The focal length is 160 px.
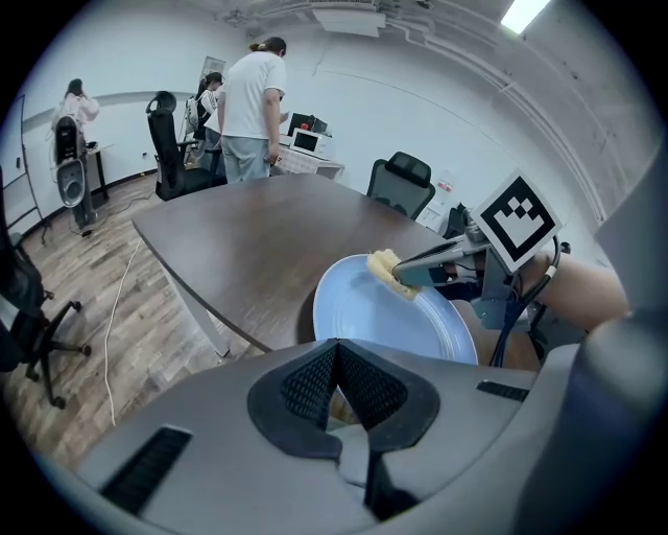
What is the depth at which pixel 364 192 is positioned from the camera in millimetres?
2560

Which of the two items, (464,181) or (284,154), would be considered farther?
(464,181)

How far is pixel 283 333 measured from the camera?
0.527ft

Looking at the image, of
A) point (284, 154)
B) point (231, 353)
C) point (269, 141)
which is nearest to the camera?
point (231, 353)

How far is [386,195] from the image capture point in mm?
1251

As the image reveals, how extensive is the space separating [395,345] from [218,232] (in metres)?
0.323

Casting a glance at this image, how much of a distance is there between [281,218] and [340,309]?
0.784 ft

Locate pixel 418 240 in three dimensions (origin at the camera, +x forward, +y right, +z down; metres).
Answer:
(0.539, 0.304, -0.091)

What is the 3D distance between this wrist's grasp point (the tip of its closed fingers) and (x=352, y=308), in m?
0.103

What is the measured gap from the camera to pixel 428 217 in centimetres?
224.6

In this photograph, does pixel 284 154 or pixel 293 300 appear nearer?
pixel 293 300

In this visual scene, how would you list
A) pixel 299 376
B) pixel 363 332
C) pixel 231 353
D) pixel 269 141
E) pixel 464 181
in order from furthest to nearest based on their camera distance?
pixel 464 181
pixel 269 141
pixel 231 353
pixel 363 332
pixel 299 376

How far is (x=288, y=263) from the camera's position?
0.783ft

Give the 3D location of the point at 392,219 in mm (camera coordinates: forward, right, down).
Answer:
(611, 235, -187)

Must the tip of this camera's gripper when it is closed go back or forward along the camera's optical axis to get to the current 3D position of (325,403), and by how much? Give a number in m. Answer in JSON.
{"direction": "back", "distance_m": 0.031}

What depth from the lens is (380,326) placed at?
20.7cm

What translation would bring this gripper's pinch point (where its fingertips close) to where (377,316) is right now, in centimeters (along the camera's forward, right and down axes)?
(11.0, 5.3, 2.0)

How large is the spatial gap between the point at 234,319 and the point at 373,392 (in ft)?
0.501

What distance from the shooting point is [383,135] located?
2.073 meters

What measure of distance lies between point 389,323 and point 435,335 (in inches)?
3.39

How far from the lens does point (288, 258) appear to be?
247 mm

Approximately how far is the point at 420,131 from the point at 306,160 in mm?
1926

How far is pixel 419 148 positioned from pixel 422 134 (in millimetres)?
257

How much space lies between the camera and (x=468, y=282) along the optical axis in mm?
150

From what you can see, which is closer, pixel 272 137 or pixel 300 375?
pixel 300 375

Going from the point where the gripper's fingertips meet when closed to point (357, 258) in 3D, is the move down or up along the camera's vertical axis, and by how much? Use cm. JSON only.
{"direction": "up", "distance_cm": 6.5}

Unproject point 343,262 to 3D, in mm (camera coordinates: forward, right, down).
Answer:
(229, 13, -4)
